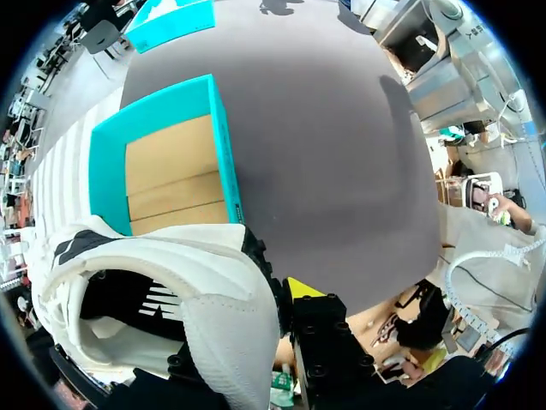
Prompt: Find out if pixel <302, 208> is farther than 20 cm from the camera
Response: yep

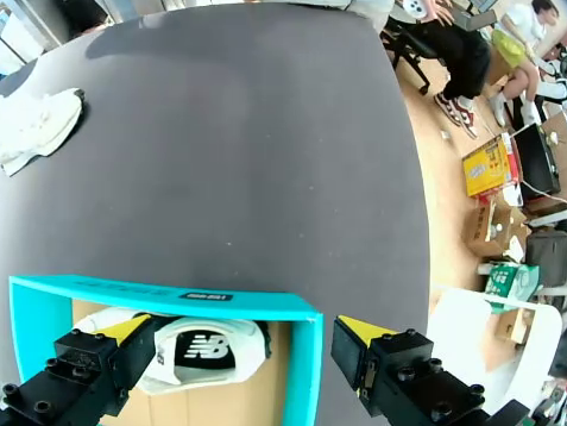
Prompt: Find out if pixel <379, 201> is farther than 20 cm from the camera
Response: yep

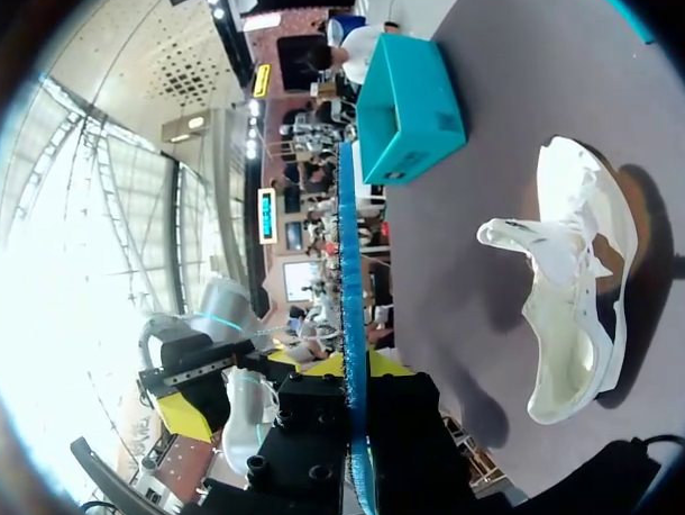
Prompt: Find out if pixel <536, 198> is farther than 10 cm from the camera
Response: yep

